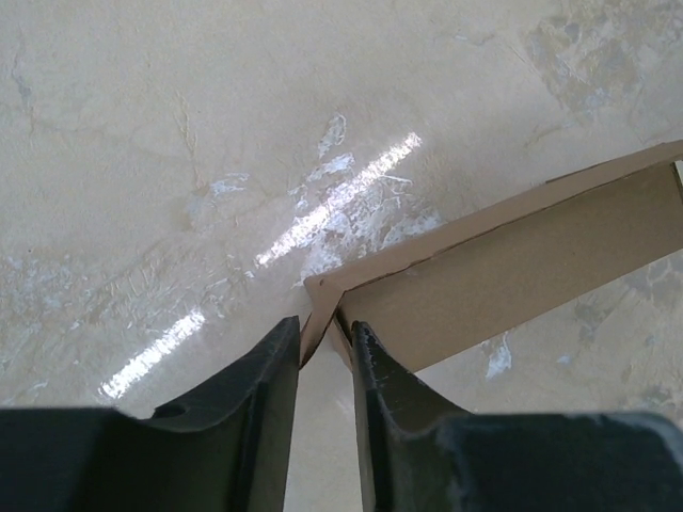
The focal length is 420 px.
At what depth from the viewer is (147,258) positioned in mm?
251

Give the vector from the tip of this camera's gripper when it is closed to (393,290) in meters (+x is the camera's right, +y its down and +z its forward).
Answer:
(0.027, -0.011, 0.026)

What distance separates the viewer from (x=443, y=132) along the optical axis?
0.933ft

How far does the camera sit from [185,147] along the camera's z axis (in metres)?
0.259

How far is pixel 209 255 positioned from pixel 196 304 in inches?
1.21

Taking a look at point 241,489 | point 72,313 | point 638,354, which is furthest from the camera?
point 638,354

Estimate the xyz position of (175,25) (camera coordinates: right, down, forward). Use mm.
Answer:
(-111, -150, 264)

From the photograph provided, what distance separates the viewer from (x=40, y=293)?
24.1 cm

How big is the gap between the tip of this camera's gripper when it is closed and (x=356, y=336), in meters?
0.026

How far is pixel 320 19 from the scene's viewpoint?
0.913 feet

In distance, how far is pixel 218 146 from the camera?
26.2 centimetres

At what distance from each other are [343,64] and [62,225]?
20.3 centimetres

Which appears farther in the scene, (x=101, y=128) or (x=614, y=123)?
(x=614, y=123)

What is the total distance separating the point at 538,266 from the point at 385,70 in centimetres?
17.4

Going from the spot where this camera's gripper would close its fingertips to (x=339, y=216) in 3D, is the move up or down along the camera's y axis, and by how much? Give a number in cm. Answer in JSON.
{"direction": "up", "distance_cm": 5.2}

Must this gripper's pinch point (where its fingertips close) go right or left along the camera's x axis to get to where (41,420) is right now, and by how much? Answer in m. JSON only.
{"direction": "left", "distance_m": 0.016}

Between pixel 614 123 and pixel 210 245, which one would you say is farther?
pixel 614 123

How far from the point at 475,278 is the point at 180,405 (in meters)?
0.137

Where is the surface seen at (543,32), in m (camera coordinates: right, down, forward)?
(0.144, -0.167, 0.302)

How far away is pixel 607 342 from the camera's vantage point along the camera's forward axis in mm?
290

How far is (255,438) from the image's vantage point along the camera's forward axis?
0.077m

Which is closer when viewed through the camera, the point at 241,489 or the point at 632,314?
the point at 241,489

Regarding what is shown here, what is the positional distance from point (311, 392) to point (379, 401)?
191 mm

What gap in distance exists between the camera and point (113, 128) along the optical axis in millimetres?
254

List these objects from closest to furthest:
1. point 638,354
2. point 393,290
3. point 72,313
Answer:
point 393,290 < point 72,313 < point 638,354

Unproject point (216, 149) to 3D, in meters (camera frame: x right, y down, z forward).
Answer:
(-0.083, -0.069, 0.262)

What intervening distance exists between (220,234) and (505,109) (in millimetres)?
214
